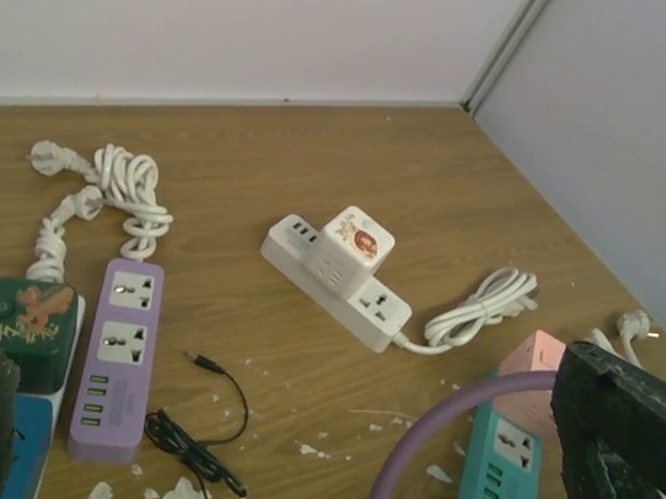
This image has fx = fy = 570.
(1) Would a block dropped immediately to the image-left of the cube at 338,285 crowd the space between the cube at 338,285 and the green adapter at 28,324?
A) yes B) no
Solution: A
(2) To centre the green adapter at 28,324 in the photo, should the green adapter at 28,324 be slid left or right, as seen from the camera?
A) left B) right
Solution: B
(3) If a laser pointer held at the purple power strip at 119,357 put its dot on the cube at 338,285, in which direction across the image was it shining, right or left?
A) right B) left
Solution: A
